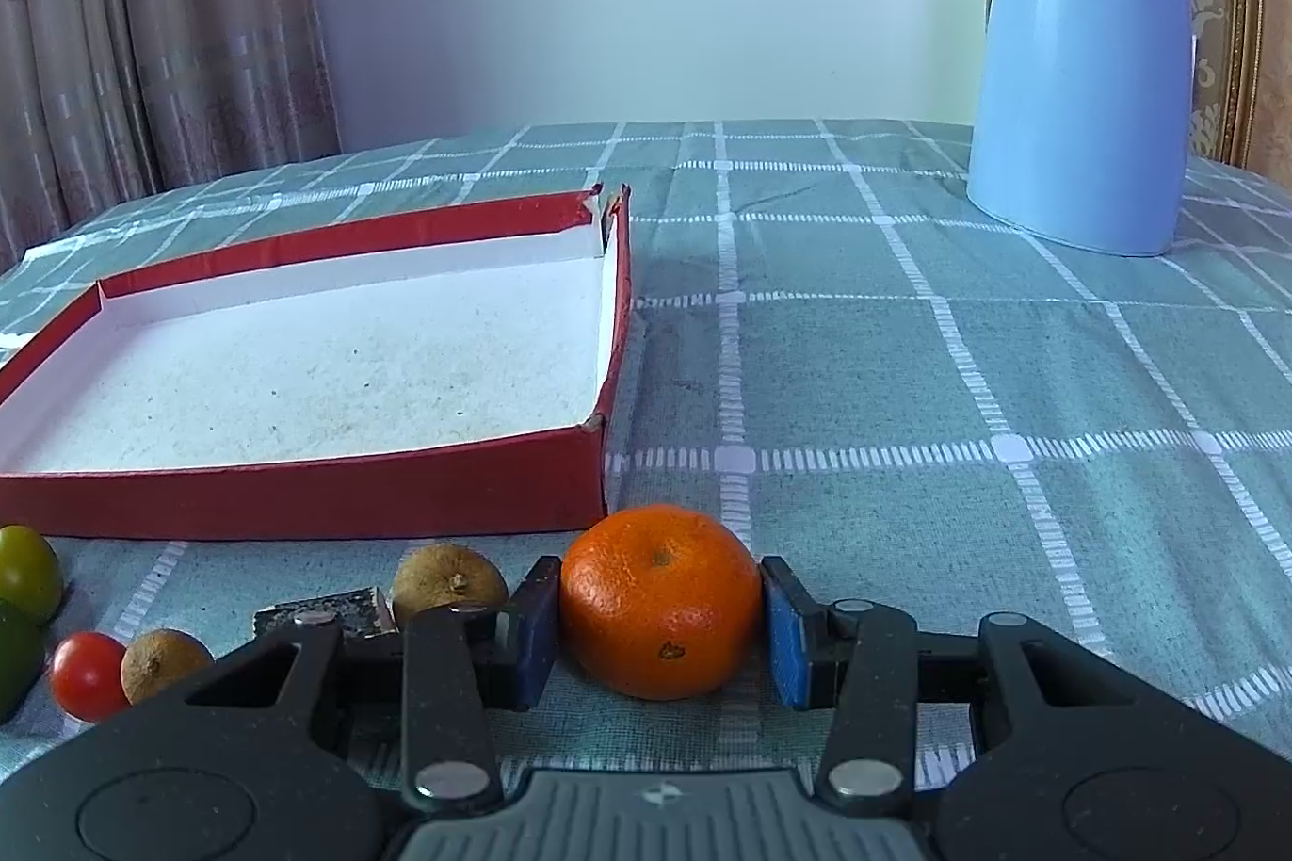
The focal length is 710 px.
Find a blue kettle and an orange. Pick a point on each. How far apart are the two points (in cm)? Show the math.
Blue kettle: pixel (1083, 60), depth ~ 31.0 cm
Orange: pixel (661, 602), depth ~ 12.1 cm
Gap in the image plane ~ 33.0 cm
Depth gap = 31.0 - 12.1 = 18.9 cm
Straight-line distance = sqrt(gap in the image plane**2 + depth gap**2) = sqrt(33.0**2 + 18.9**2) = 38.0 cm
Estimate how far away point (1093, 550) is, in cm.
17.2
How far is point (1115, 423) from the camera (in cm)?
21.7
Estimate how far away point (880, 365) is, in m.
0.257
